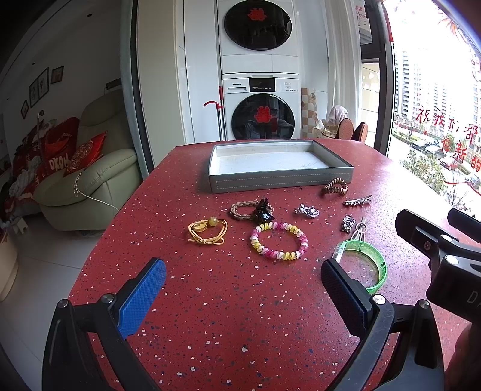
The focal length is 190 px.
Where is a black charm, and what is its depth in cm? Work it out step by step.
Pixel: (263, 216)
Edges: (259, 202), (266, 222)
Size in pixels = √((266 - 259)² + (222 - 202)²) = 21 px
Physical size ≈ 2.9 cm
Depth = focal length × physical size / size in pixels = 190 × 2.9 / 21 = 26.2 cm
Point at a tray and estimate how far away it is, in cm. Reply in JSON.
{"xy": [243, 166], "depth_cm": 43.2}
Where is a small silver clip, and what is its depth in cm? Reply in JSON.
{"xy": [366, 200], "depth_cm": 28.7}
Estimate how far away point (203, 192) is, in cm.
34.8
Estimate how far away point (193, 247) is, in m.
0.23
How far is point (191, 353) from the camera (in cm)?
11.9
